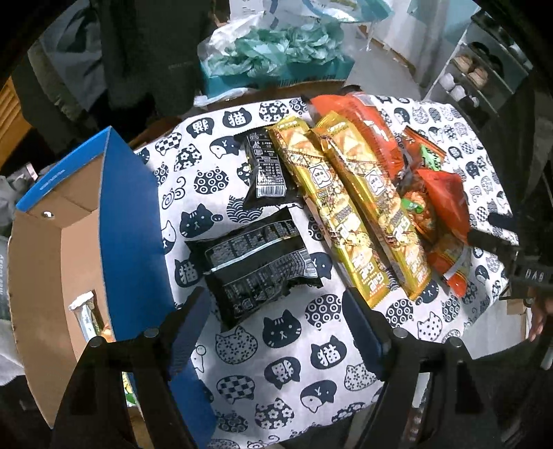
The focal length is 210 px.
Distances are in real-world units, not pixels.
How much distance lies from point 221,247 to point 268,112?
0.645ft

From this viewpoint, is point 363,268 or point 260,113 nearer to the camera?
point 363,268

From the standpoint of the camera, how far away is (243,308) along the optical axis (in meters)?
0.17

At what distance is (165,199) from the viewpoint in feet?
0.74

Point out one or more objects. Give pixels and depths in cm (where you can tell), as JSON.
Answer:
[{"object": "box", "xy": [131, 221], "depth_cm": 15.4}, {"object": "silver bar", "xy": [85, 319]}, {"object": "tabletop", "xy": [277, 363], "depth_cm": 18.0}, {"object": "black pack", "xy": [256, 263], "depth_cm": 18.0}]

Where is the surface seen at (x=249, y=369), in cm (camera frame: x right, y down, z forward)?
(-2.5, 13.3, 17.5)

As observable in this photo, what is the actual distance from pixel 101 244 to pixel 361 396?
0.27 metres

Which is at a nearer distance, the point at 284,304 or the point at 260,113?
the point at 284,304

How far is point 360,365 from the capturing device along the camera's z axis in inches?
7.15

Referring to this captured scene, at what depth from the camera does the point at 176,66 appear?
244 mm

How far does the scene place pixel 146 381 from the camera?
0.04 metres

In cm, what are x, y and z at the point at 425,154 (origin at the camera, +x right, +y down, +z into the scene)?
(19.9, -10.3, 21.3)

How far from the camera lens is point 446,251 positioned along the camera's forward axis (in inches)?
7.46

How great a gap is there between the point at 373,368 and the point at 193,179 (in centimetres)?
23.7

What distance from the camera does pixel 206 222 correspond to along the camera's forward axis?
213 millimetres

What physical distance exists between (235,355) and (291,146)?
0.21 metres

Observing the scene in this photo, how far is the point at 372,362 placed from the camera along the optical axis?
0.07m

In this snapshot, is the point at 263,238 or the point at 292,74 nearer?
the point at 263,238
